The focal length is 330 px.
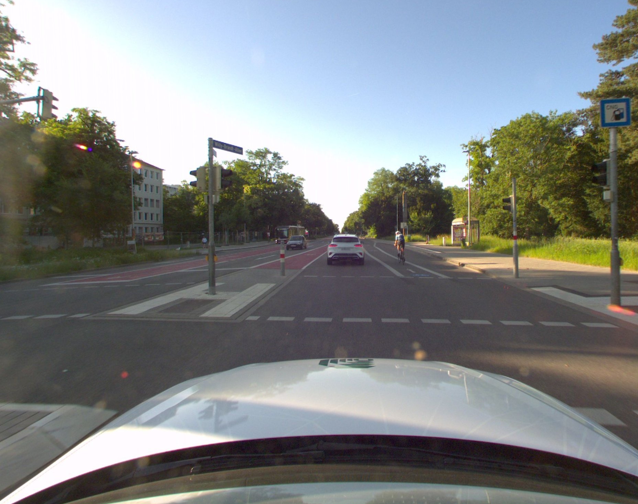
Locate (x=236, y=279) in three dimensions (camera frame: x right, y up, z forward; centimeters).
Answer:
(-267, -89, 1130)

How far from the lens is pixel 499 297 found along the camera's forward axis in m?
7.86

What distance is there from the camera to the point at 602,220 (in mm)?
41473

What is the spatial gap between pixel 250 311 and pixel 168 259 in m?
21.2

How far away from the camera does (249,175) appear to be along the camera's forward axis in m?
73.2

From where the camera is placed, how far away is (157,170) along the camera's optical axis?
80.5 m

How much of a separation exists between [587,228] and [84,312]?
67.4 m

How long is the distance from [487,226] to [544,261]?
2837 centimetres

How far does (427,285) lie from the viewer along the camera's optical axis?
976 centimetres

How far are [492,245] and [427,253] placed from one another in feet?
17.3

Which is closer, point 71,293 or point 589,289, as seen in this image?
point 589,289

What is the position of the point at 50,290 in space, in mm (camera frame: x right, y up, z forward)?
(-8471, -1172, 11322)

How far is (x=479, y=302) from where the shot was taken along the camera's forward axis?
7.24 meters

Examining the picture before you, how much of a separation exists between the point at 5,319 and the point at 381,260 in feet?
50.5

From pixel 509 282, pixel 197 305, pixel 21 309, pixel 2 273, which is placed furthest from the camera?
pixel 2 273

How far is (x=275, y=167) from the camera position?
249 ft

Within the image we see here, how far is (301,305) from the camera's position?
7300 millimetres

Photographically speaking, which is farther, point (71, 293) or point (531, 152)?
point (531, 152)

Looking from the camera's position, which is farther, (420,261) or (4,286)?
(420,261)

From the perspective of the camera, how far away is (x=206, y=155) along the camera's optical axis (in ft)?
28.1

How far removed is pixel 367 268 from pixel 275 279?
4763mm

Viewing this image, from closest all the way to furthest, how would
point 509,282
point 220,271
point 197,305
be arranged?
point 197,305
point 509,282
point 220,271

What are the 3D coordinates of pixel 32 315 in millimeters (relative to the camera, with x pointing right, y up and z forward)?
(-5727, -1247, 7249)
